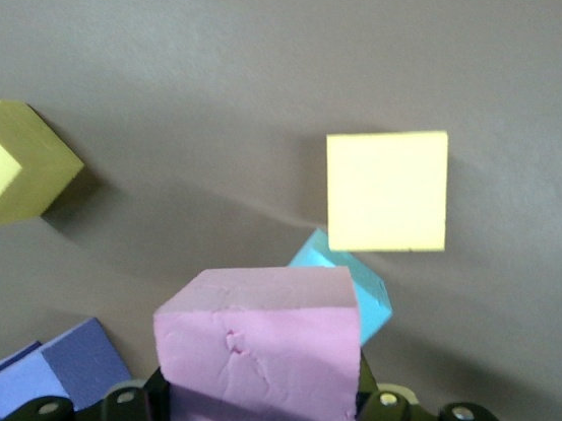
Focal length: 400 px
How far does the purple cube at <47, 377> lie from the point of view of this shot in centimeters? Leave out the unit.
26
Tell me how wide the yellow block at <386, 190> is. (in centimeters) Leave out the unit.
6
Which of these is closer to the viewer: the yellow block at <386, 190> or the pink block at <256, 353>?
pink block
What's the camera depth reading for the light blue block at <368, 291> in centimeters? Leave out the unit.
22
